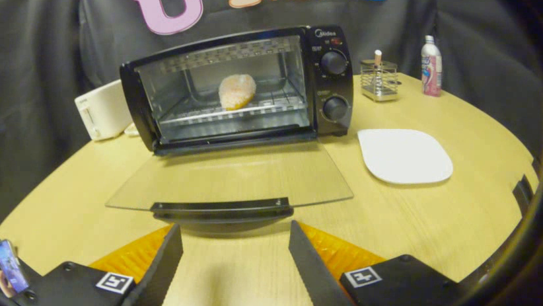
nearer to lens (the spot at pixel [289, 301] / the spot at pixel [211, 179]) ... The spot at pixel [289, 301].
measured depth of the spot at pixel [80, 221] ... 20.8 cm.
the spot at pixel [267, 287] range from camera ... 15.1 cm.
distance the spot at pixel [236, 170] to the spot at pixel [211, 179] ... 3.9 cm.
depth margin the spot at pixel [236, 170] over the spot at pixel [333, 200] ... 7.8 cm.
